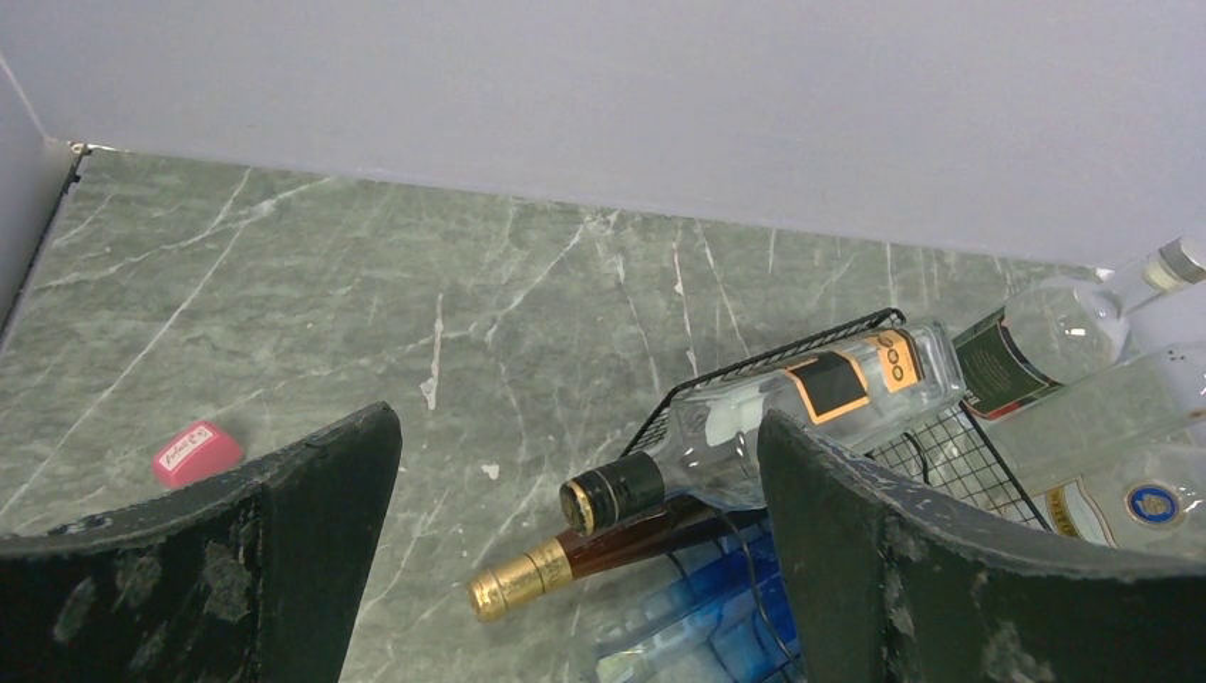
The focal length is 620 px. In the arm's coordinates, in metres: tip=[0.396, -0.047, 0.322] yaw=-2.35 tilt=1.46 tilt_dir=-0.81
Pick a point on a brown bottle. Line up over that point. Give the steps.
Brown bottle: pixel (680, 525)
Where the gripper would land: (469, 602)
Gap right in the image: about 0.132 m
Gap up in the image: about 0.054 m
Image right, in the arm's axes = (cos(yaw), sin(yaw)) = (cos(-2.35), sin(-2.35)) = (-0.703, -0.711)
Image up, in the arm's axes = (-sin(yaw), cos(yaw)) = (0.711, -0.703)
Move = gap right * image right + gap up * image up = 0.132 * (-0.703, -0.711) + 0.054 * (0.711, -0.703) = (-0.054, -0.132) m
Target = tip + move = (0.396, -0.047) + (-0.054, -0.132) = (0.342, -0.179) m
Length of the move = sqrt((-0.054)^2 + (-0.132)^2) = 0.143 m
Lined up to begin with (within 0.02 m)? 0.143 >= 0.02, so no
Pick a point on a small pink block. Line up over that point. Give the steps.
Small pink block: pixel (202, 451)
Where the gripper would land: (469, 602)
Gap right in the image: about -0.168 m
Gap up in the image: about 0.073 m
Image right, in the arm's axes = (cos(yaw), sin(yaw)) = (cos(-2.35), sin(-2.35)) = (-0.703, -0.711)
Image up, in the arm's axes = (-sin(yaw), cos(yaw)) = (0.711, -0.703)
Move = gap right * image right + gap up * image up = -0.168 * (-0.703, -0.711) + 0.073 * (0.711, -0.703) = (0.170, 0.068) m
Target = tip + move = (0.396, -0.047) + (0.170, 0.068) = (0.566, 0.021) m
Length of the move = sqrt(0.170^2 + 0.068^2) = 0.183 m
Lined up to begin with (within 0.02 m)? 0.183 >= 0.02, so no
